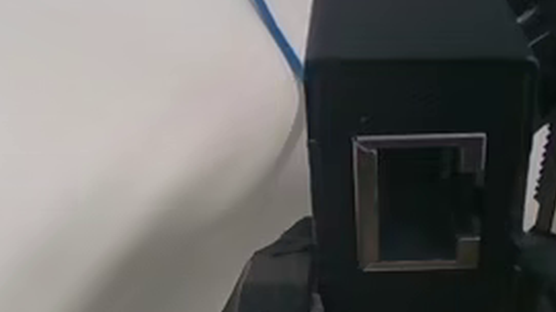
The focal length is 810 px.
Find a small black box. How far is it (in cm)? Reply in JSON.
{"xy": [419, 70], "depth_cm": 7.6}
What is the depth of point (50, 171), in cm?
25.7
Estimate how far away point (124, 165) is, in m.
0.281
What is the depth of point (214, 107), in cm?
34.9
